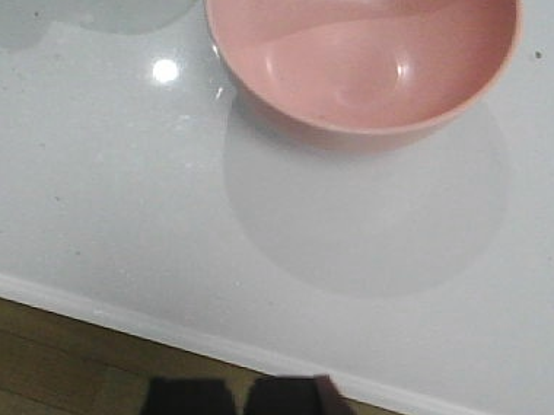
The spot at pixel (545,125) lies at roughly 365 mm from the camera.
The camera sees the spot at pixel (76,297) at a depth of 314 mm.
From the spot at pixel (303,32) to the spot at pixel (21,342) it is 873 mm.
